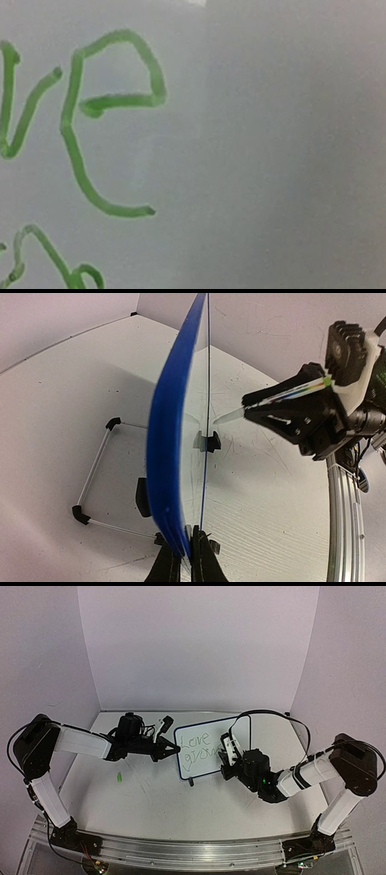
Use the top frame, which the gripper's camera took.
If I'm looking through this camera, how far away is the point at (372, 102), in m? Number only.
0.122
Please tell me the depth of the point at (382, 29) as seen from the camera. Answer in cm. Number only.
11.8
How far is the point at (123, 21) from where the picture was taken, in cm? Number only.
12.1
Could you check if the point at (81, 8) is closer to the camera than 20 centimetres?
yes
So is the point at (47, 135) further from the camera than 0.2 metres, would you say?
no
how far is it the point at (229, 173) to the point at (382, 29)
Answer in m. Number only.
0.056
